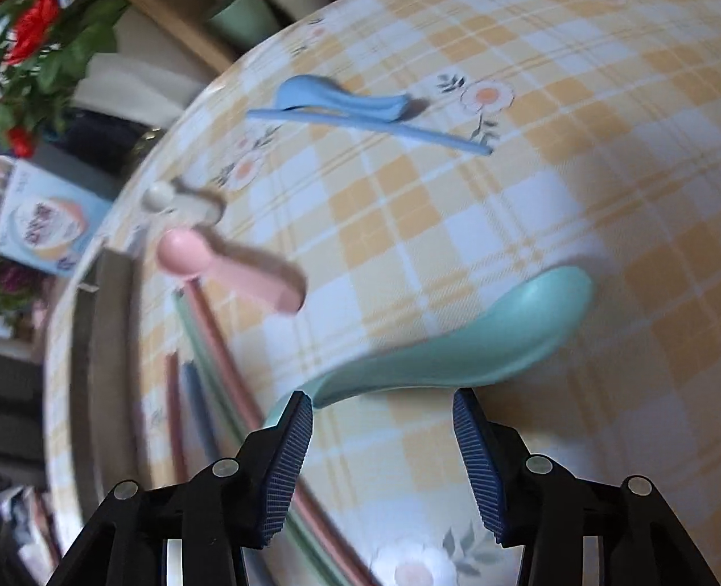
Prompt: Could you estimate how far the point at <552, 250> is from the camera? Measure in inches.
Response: 4.8

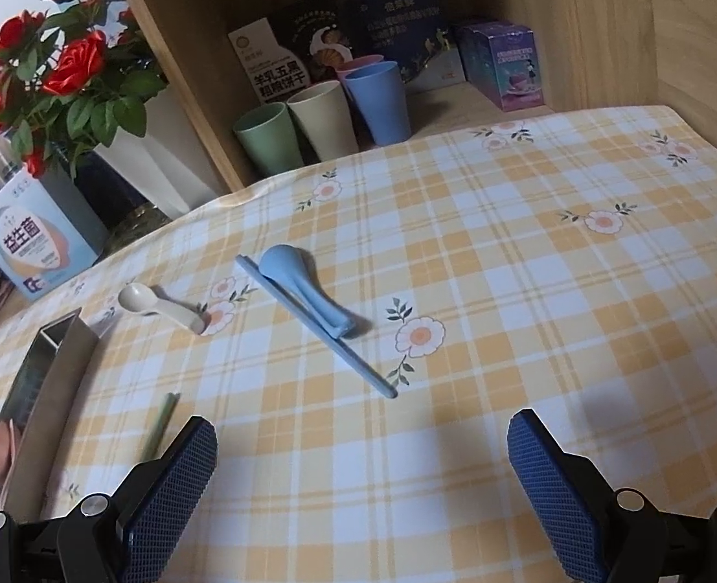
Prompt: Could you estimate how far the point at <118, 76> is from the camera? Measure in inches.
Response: 13.3

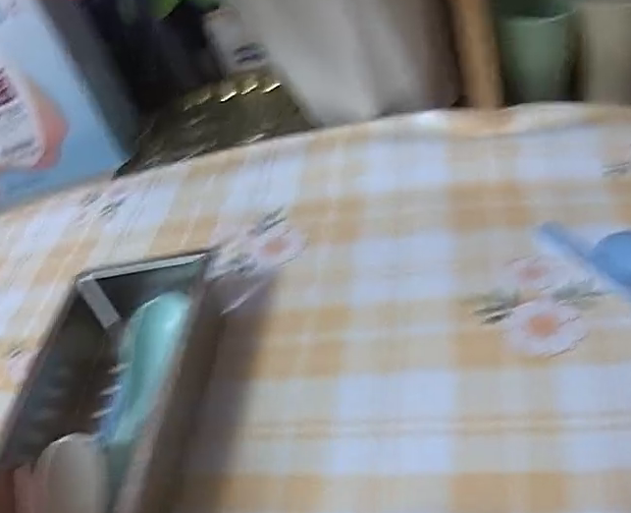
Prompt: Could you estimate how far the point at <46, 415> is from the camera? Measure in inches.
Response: 11.6

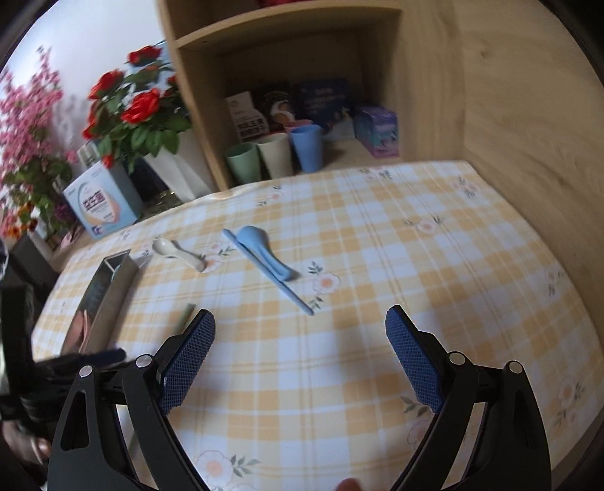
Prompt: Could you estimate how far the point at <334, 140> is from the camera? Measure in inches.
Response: 26.1

